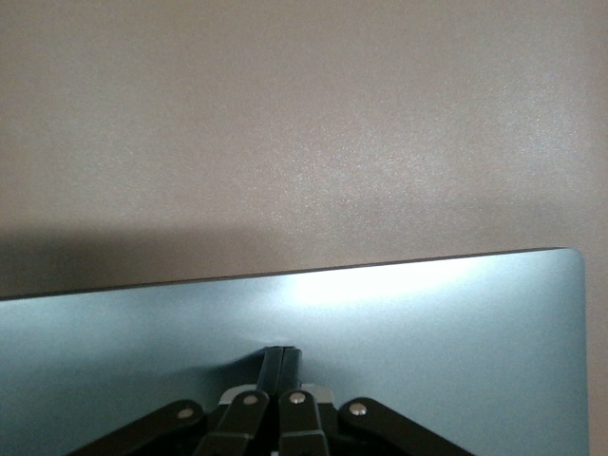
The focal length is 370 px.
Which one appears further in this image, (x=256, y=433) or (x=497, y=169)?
(x=497, y=169)

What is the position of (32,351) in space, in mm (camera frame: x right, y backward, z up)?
(-110, -147, -48)

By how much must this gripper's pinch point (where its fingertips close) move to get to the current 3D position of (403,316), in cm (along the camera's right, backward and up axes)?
(5.7, -1.2, 2.2)

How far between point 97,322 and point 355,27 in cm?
17.4

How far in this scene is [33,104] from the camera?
150 millimetres

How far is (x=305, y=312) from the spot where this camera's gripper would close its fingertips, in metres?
0.03

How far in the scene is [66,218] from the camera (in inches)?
6.03

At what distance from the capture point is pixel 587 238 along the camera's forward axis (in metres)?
0.20

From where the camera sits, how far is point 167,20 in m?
0.16

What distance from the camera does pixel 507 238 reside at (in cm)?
19.1

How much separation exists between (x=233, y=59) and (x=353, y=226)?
3.67 inches

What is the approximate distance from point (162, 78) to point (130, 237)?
0.231 ft

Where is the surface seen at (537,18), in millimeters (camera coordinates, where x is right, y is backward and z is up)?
(119, -189, 110)

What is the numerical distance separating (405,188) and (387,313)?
2.41 inches

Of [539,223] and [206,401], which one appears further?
[539,223]

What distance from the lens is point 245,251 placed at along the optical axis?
0.548ft

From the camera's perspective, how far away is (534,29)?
189 millimetres

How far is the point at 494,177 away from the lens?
188 millimetres

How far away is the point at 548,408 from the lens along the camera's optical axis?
0.19 metres

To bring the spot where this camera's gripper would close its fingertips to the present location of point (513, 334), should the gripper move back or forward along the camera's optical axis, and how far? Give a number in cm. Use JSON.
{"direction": "forward", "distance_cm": 2.3}

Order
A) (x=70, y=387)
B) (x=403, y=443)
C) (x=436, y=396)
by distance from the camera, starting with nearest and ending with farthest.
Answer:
1. (x=403, y=443)
2. (x=70, y=387)
3. (x=436, y=396)

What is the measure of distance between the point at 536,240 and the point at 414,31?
0.12 m

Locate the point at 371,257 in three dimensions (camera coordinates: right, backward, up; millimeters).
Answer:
(31, -178, -12)

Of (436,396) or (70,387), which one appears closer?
(70,387)

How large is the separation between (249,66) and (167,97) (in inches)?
1.52

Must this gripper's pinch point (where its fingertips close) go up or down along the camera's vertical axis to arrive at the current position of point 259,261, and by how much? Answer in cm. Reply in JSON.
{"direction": "up", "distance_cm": 4.9}

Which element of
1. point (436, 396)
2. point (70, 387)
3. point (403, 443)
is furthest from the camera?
point (436, 396)
